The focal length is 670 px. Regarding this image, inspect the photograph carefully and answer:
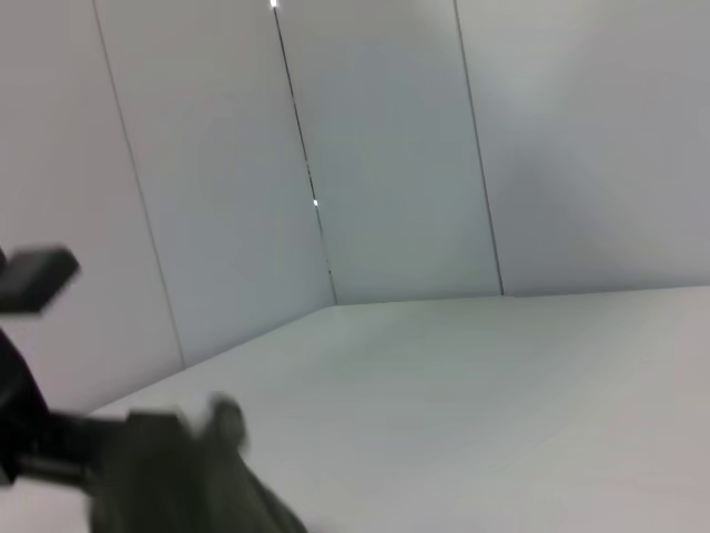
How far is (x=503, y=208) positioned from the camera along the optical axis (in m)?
1.103

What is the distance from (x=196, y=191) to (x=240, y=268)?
0.518 ft

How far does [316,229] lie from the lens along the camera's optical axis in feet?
4.471

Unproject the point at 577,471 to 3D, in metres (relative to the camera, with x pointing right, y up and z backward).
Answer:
(0.161, -0.151, -0.505)

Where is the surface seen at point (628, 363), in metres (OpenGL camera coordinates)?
(0.281, -0.099, -0.714)

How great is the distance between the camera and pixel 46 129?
0.956m

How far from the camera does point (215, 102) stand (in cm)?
118.9

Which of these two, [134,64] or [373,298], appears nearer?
[134,64]

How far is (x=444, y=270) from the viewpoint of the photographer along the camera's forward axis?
1.205m

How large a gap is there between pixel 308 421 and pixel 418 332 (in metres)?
0.332

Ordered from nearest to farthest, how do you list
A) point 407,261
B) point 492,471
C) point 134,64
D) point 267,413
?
point 492,471, point 267,413, point 134,64, point 407,261

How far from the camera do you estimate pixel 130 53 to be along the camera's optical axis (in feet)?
3.500

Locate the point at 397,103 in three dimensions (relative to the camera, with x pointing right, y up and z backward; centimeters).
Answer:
(6.4, 28.9, -117.8)

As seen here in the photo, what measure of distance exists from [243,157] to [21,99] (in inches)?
15.33

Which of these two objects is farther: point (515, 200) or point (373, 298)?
point (373, 298)

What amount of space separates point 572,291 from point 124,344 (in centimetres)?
69.9

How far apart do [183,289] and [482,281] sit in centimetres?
50.6

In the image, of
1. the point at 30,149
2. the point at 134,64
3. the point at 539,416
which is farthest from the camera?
the point at 134,64

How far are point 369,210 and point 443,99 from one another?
26.0 cm

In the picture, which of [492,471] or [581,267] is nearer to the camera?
[492,471]

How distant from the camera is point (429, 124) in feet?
3.766

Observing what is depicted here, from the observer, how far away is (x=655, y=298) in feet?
3.092

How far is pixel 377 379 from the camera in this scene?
838 mm
